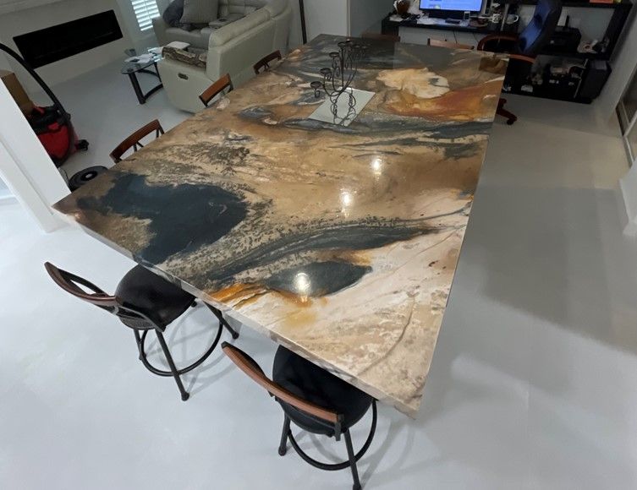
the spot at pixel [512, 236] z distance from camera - 2.556 m
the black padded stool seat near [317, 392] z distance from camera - 1.460 m
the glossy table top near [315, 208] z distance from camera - 1.625 m
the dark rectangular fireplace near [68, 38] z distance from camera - 4.768 m
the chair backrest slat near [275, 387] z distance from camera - 1.211 m
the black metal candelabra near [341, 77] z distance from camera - 2.473 m
